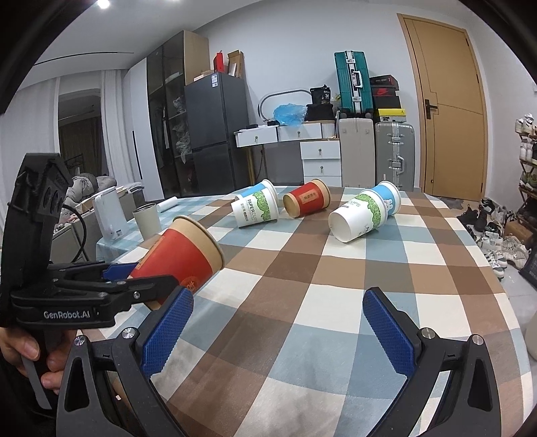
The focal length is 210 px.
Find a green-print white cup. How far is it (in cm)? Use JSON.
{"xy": [258, 207], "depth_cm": 39.9}
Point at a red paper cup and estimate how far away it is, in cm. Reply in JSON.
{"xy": [312, 198], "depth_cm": 41.8}
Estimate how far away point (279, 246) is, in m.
0.336
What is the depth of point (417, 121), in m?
1.530
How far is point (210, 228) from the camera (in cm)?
44.3
